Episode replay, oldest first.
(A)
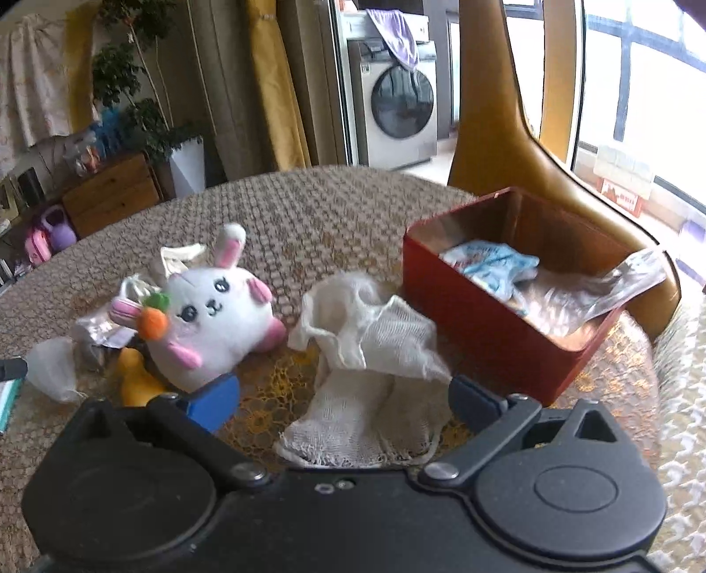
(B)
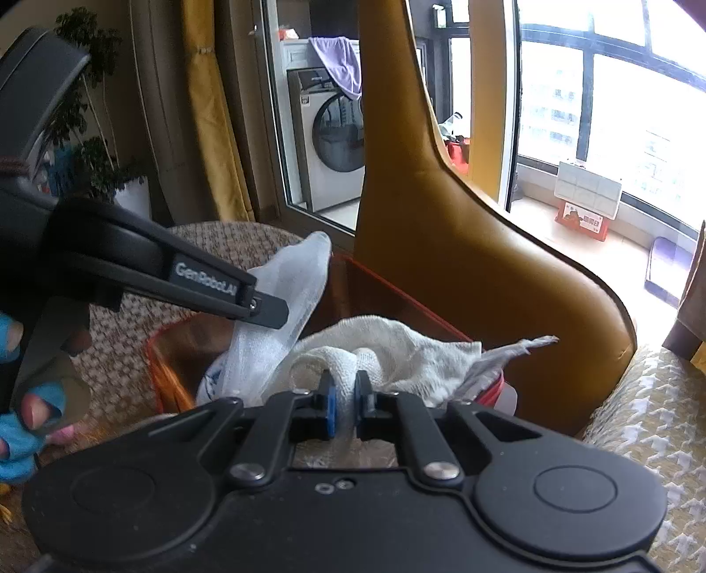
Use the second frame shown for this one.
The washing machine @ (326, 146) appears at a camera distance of 157.6 cm.
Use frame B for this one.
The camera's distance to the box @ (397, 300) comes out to 23.5 cm.
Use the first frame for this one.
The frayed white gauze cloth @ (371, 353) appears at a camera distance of 19.2 cm.
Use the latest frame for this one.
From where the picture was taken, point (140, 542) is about 3.5 cm away.
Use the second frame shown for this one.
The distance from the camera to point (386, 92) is 51.1 cm.
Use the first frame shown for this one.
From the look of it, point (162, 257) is 32.9 cm from the camera.
